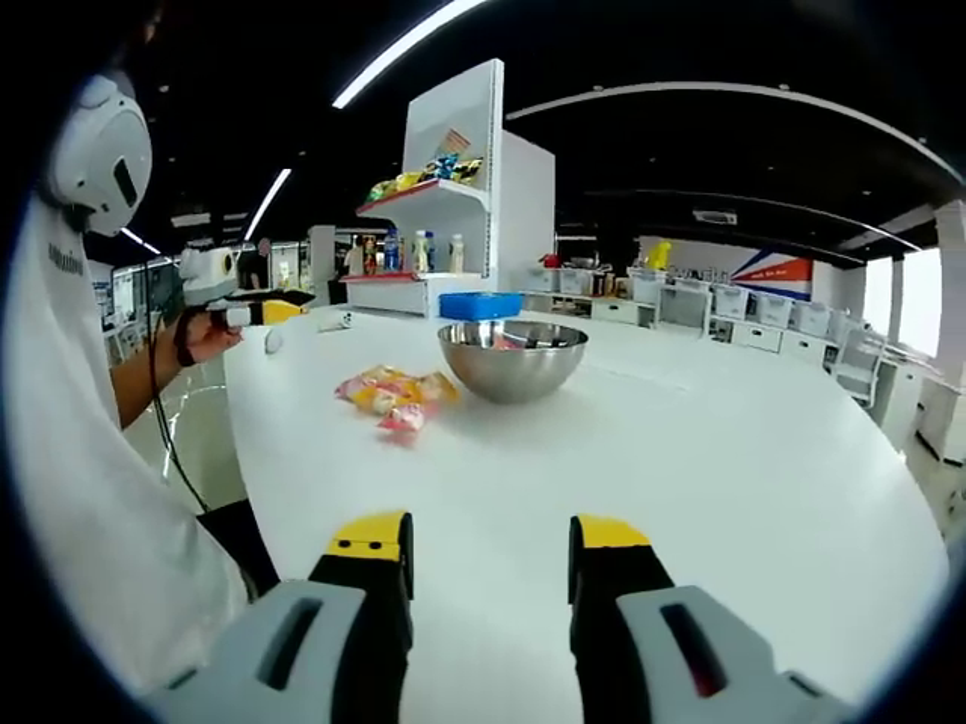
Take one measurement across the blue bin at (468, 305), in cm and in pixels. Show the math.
Physical span ≈ 31.9 cm
Edge pixels: (439, 306), (521, 306)
Span in the image = 521 - 439 = 82 px
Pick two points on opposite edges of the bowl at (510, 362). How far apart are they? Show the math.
Physical span ≈ 15.4 cm
Edge pixels: (449, 362), (578, 362)
Span in the image = 578 - 449 = 129 px
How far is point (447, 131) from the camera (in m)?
1.321
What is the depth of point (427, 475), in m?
0.262
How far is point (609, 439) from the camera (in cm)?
32.7
